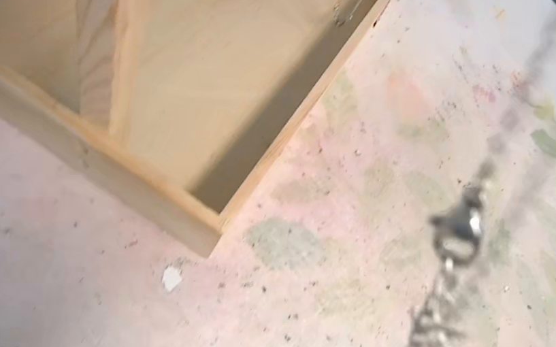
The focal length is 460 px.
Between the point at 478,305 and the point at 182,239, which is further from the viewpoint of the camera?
the point at 478,305

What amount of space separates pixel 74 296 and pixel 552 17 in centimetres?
54.1

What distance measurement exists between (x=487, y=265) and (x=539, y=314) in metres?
0.056

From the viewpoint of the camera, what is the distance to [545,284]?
1.073ft

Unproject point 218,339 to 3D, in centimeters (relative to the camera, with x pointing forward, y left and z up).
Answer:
(24.8, 2.7, -8.0)

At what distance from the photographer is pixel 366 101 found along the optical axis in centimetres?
34.4

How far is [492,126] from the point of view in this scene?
0.380 meters

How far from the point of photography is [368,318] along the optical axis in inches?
10.81

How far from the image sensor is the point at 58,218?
0.828ft

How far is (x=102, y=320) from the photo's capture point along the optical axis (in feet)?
0.784

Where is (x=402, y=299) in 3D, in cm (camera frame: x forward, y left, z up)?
(28.6, -8.2, -7.7)

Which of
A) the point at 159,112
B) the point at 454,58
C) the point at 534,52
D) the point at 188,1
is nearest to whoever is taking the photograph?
the point at 159,112

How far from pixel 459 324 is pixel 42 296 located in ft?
0.777

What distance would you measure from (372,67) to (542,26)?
0.266m

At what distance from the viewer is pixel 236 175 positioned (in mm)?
287

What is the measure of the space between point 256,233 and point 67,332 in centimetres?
9.9

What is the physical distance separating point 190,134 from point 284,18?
119 millimetres

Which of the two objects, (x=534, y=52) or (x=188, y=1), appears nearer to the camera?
(x=188, y=1)

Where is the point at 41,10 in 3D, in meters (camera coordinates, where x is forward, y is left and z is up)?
(0.280, 0.121, 0.082)

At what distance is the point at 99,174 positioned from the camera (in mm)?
254

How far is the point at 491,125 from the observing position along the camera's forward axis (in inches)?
14.97

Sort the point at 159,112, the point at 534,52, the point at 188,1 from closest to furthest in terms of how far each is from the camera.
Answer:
the point at 159,112 → the point at 188,1 → the point at 534,52

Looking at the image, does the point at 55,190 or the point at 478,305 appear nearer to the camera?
the point at 55,190
